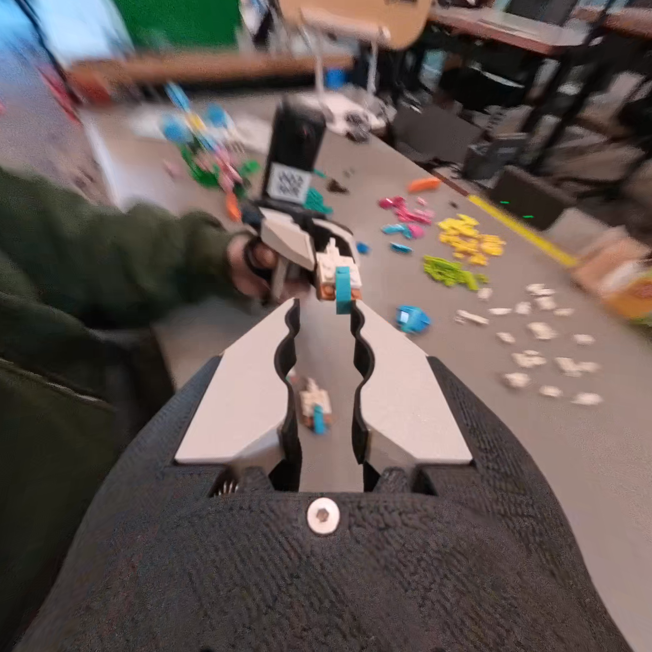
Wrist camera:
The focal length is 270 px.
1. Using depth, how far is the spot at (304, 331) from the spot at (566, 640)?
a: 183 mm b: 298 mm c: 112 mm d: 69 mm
b
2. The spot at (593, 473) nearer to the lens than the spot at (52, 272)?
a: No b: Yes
b
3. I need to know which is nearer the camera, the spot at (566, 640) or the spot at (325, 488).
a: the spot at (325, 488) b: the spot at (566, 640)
b
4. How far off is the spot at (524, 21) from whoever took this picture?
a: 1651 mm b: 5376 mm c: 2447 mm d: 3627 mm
a
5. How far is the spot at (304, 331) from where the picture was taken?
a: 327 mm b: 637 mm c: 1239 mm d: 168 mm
a
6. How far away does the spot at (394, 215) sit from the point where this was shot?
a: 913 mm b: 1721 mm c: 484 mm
c
